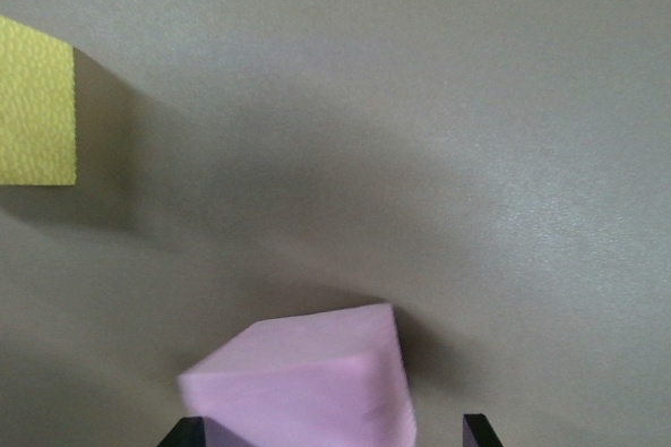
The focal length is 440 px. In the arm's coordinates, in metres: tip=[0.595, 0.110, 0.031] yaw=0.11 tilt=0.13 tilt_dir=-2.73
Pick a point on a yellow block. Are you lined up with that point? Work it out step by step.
Yellow block: at (36, 61)
Spot straight below the gripper: (336, 421)
Error right in the image ≈ -0.120 m
Error up in the image ≈ 0.138 m
Image right, in the arm's axes = (cos(yaw), sin(yaw)) = (cos(0.11), sin(0.11)) = (0.994, 0.110)
Image up, in the arm's axes = (-sin(yaw), cos(yaw)) = (-0.110, 0.994)
Move = error right × image right + error up × image up = -0.120 × (0.994, 0.110) + 0.138 × (-0.110, 0.994) = (-0.134, 0.124) m
Target = tip + move = (0.595, 0.110) + (-0.134, 0.124) = (0.461, 0.234) m
Distance to move = √((-0.134)² + 0.124²) = 0.183 m
Lined up (within 0.02 m)? 0.183 ≥ 0.02, so no
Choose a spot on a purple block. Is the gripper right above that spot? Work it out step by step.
Purple block: at (302, 398)
Spot straight below the gripper: (336, 421)
Error right in the image ≈ -0.004 m
Error up in the image ≈ 0.024 m
Image right, in the arm's axes = (cos(yaw), sin(yaw)) = (cos(0.11), sin(0.11)) = (0.994, 0.110)
Image up, in the arm's axes = (-sin(yaw), cos(yaw)) = (-0.110, 0.994)
Move = error right × image right + error up × image up = -0.004 × (0.994, 0.110) + 0.024 × (-0.110, 0.994) = (-0.007, 0.023) m
Target = tip + move = (0.595, 0.110) + (-0.007, 0.023) = (0.588, 0.133) m
Distance to move = √((-0.007)² + 0.023²) = 0.024 m
Lined up (within 0.02 m)? 0.024 ≥ 0.02, so no
